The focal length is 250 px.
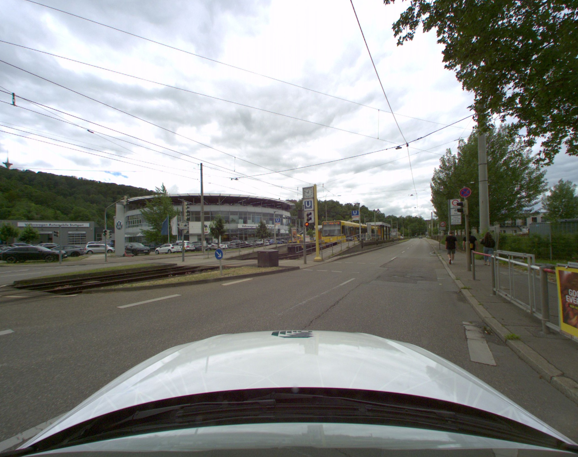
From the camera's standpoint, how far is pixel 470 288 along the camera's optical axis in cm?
688

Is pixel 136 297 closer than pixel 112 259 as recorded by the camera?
Yes

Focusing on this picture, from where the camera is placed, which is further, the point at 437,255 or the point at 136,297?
the point at 437,255

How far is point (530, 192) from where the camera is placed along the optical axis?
2391 centimetres

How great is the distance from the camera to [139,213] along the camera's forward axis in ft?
206

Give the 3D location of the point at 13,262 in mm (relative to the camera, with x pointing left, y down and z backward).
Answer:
(24686, 3004, -22148)

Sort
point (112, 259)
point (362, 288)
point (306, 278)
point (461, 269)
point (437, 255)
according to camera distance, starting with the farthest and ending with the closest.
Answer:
1. point (112, 259)
2. point (437, 255)
3. point (461, 269)
4. point (306, 278)
5. point (362, 288)

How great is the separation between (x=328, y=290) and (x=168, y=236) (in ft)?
163

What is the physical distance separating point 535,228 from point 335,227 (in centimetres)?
1645

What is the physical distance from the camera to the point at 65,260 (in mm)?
23885

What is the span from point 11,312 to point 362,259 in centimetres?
1627

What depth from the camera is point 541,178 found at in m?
21.1

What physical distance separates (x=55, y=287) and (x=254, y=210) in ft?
190

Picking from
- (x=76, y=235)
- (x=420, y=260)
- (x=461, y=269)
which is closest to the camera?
(x=461, y=269)

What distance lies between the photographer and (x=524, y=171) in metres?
23.2

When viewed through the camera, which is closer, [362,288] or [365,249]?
[362,288]

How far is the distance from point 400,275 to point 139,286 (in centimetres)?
916

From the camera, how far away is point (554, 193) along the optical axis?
43.0m

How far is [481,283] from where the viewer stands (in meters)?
7.51

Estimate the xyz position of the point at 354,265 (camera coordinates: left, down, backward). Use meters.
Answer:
(-3.48, 1.95, -13.24)

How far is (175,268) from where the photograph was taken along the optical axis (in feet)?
45.0

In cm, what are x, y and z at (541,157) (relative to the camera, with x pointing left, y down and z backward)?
(-1123, -311, -1125)

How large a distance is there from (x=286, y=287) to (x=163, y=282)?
3.87 m
